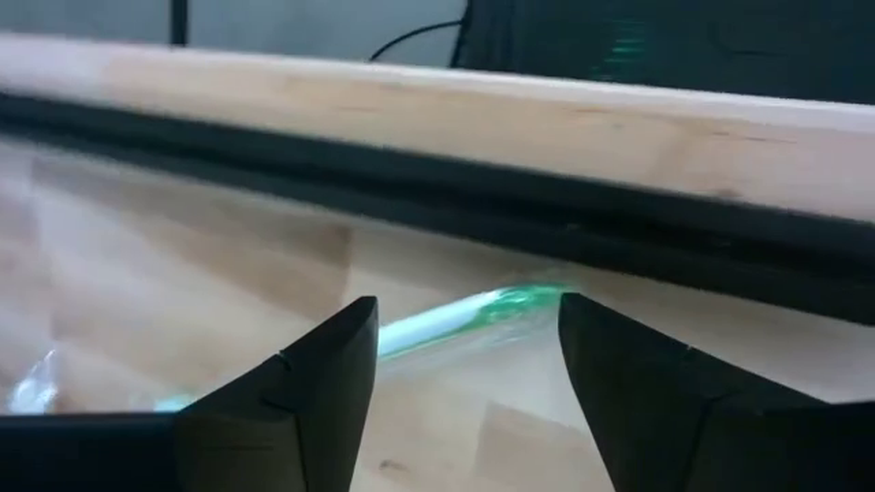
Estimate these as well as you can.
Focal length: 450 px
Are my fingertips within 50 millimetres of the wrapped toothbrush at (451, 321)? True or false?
true
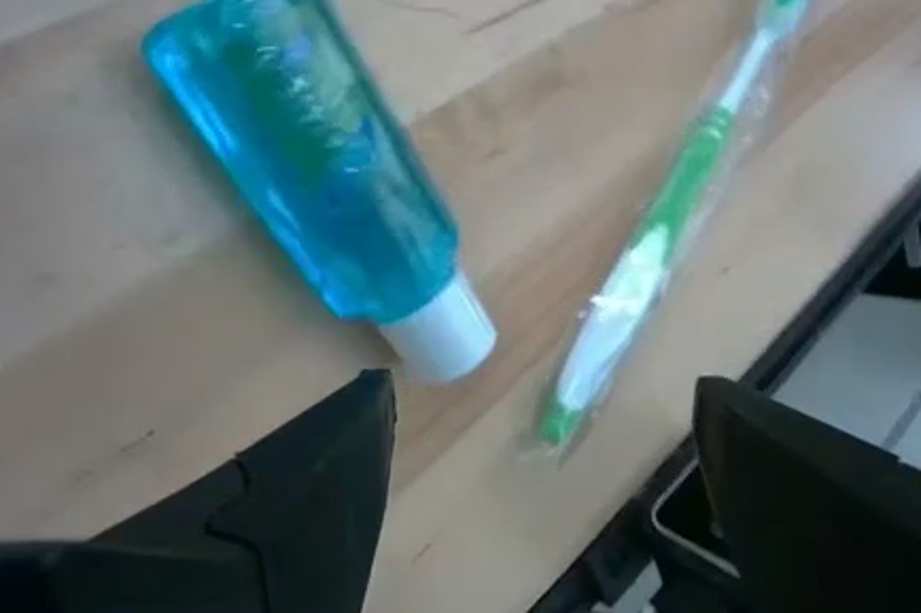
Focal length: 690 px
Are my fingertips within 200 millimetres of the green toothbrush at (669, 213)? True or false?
true
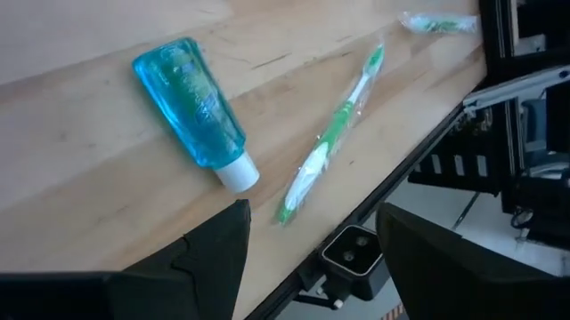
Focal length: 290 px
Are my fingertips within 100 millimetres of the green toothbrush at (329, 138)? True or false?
false
